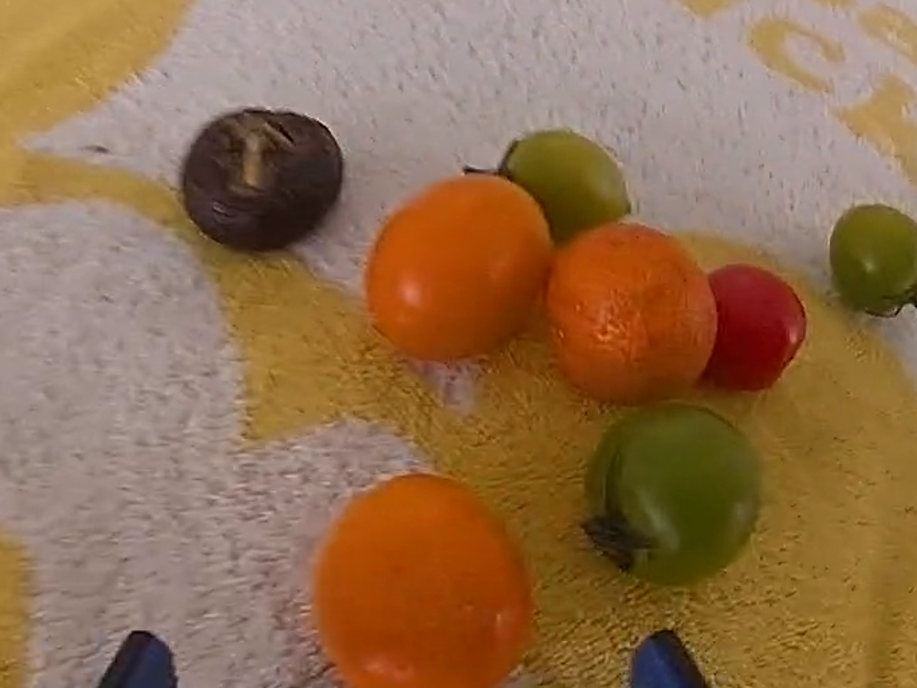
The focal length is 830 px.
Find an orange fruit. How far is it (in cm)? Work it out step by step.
Pixel: (422, 589)
Edge pixels: (321, 643), (517, 550)
Apparent span = √((517 − 321)² + (643 − 550)²) = 217 px
True span ≈ 3.6 cm
Distance from the camera = focal length × true span ÷ apparent span = 830 × 3.6 ÷ 217 = 13.8 cm
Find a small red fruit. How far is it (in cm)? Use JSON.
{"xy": [758, 310], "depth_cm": 17.0}
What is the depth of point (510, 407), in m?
0.178
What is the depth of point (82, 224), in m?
0.194
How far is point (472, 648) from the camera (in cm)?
13.0
